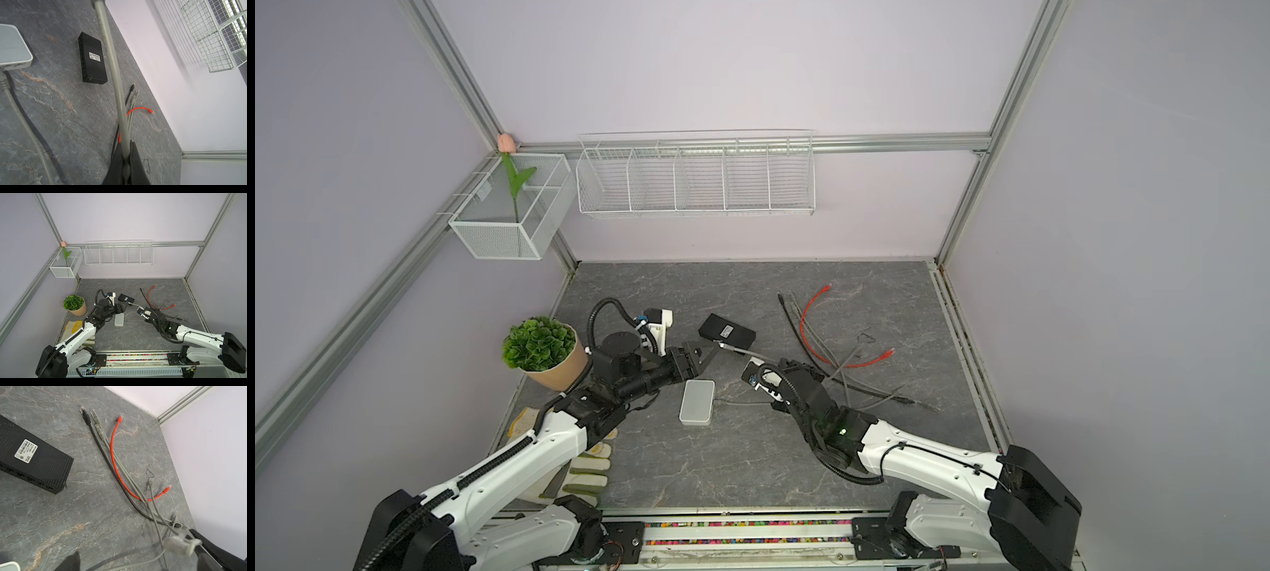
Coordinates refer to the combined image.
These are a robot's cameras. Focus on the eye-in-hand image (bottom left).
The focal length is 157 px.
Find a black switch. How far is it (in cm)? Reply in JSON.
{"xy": [11, 451], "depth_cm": 22.7}
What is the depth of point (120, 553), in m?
0.334
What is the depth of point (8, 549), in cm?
20.6
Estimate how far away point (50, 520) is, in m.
0.256
